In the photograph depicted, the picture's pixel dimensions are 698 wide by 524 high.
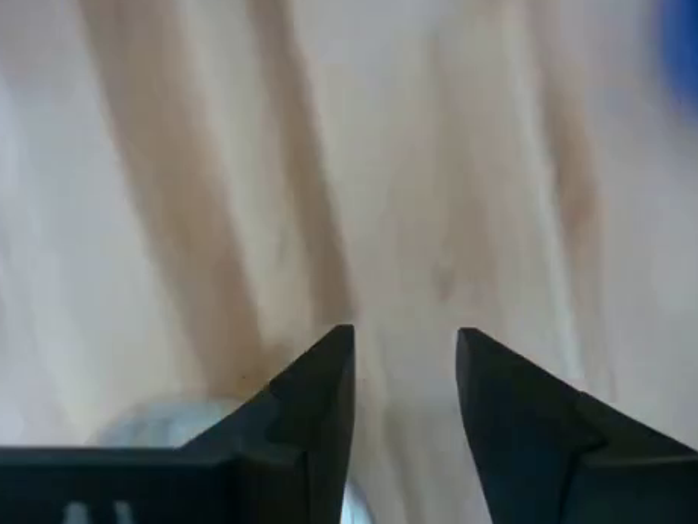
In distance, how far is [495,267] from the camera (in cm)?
19.1

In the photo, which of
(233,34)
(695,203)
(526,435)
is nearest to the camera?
(526,435)

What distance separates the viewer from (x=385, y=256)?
7.81 inches

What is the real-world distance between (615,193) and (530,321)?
0.191 ft

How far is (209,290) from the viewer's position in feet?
0.701

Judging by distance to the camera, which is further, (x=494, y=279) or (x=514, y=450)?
(x=494, y=279)

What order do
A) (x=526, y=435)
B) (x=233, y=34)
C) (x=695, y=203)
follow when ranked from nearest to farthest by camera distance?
(x=526, y=435), (x=695, y=203), (x=233, y=34)

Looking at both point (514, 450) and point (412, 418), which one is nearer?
point (514, 450)

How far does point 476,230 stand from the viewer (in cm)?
19.0

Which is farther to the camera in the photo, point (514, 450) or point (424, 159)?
point (424, 159)

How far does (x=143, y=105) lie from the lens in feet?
0.676

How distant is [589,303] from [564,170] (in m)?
0.053

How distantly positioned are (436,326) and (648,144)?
4.11 inches

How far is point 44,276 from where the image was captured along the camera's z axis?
0.227 m

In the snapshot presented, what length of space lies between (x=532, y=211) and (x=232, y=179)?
121 millimetres

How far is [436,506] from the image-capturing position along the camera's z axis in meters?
0.210

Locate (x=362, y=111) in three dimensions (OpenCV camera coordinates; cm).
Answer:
(0.6, -5.8, 19.1)

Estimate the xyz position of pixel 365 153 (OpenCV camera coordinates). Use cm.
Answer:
(0.7, -4.2, 19.3)

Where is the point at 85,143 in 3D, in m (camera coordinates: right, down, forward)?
(-0.112, -0.051, 0.213)

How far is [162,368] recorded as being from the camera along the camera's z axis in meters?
0.223

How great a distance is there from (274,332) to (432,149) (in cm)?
10.0

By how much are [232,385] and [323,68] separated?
0.139 meters

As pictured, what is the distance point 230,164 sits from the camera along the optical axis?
204 millimetres
